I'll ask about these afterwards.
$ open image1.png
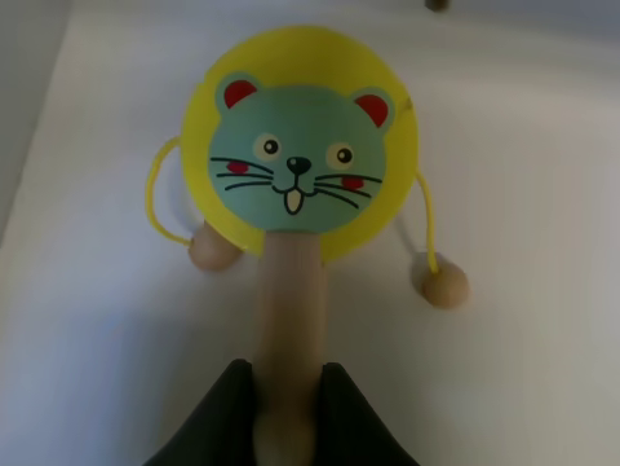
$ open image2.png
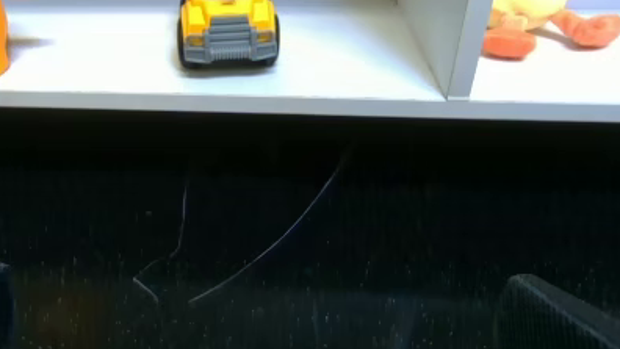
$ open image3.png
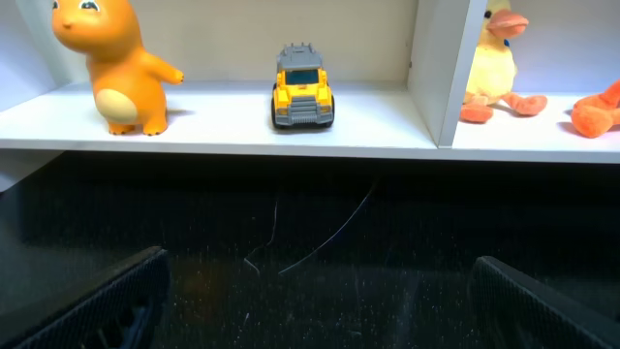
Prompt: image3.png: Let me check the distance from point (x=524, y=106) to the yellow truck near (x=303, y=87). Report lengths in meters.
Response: Roughly 0.228m

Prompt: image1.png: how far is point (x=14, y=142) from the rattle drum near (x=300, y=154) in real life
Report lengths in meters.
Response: Roughly 0.080m

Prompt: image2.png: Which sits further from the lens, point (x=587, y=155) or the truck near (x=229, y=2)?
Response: Point (x=587, y=155)

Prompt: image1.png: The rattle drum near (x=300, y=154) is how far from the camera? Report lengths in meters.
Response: Roughly 0.083m

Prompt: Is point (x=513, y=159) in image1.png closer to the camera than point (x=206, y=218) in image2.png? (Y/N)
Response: Y

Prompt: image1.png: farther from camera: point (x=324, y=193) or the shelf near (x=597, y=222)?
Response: The shelf near (x=597, y=222)

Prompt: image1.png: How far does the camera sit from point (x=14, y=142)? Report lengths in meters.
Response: Roughly 0.106m

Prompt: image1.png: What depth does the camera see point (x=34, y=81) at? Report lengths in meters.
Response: Roughly 0.111m

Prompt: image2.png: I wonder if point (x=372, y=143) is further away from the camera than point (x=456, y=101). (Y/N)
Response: Y

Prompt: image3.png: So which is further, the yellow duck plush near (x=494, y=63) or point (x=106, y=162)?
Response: Point (x=106, y=162)

